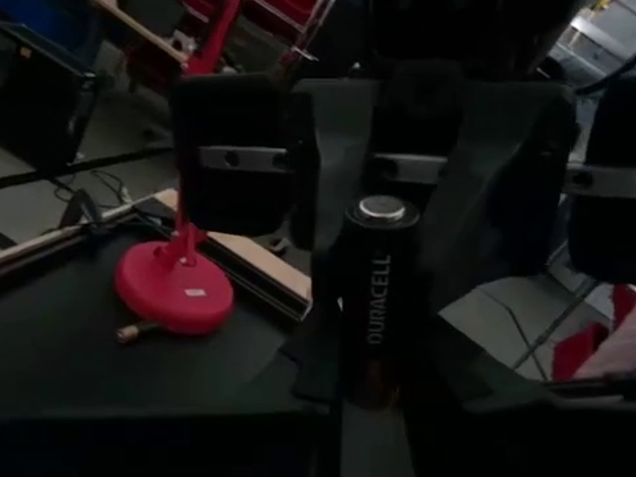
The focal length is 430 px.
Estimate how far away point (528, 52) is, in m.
0.144
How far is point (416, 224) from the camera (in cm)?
8.3
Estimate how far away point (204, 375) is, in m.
0.458
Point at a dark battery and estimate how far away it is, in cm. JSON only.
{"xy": [379, 227], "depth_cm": 8.2}
